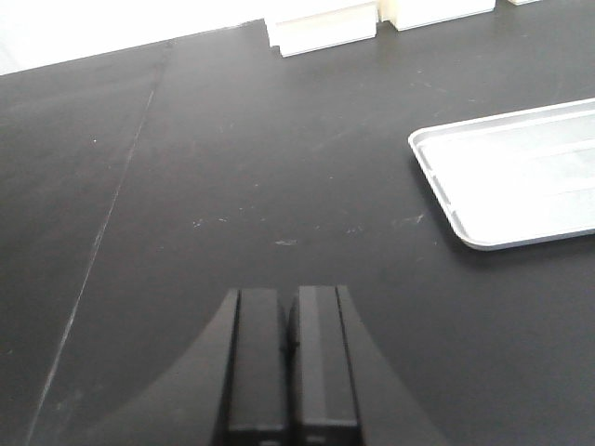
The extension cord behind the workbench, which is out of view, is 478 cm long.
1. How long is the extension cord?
The extension cord is 478 cm long.
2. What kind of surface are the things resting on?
A dark, scuffed tabletop
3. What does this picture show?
A dark gripper reaches over a black, slightly marked surface with a shallow silver tray on the right and some pale box-like objects along the far edge.
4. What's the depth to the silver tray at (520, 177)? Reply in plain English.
Roughly 0.332 metres.
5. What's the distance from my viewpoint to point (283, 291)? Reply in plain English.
About 0.295 metres from the camera.
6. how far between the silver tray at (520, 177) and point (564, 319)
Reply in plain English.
Best guess: 0.122 metres.
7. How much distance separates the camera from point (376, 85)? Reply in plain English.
0.499 metres.
